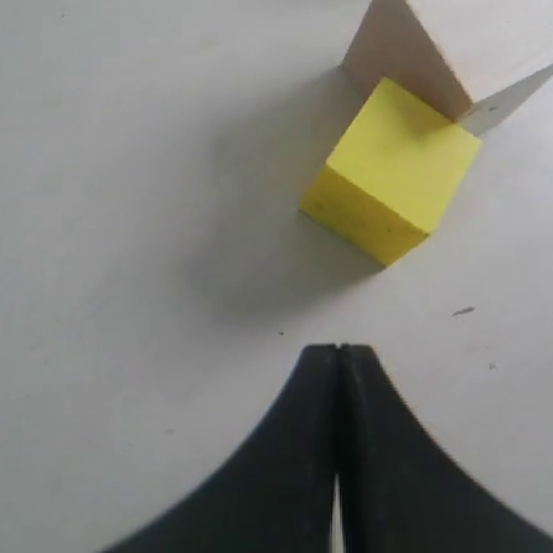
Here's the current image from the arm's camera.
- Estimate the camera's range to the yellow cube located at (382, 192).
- 0.281 metres.
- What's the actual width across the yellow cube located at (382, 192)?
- 0.059 metres.
